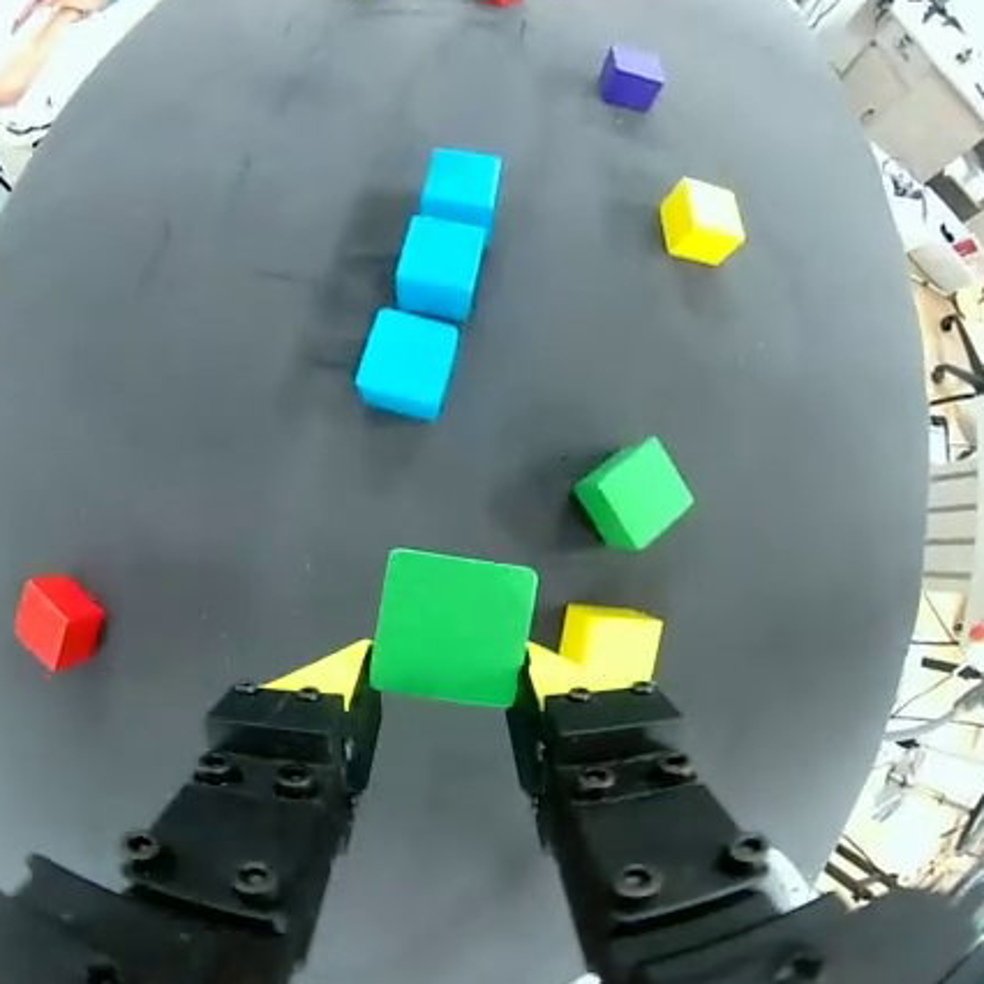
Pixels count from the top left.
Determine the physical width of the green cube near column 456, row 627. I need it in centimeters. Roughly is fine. It measures about 3cm.
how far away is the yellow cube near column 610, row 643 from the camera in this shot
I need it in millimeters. The depth is 159mm.
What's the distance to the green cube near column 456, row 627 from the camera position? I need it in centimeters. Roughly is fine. Its depth is about 10cm.
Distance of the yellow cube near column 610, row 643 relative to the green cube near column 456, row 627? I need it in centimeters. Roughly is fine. They're about 9cm apart.
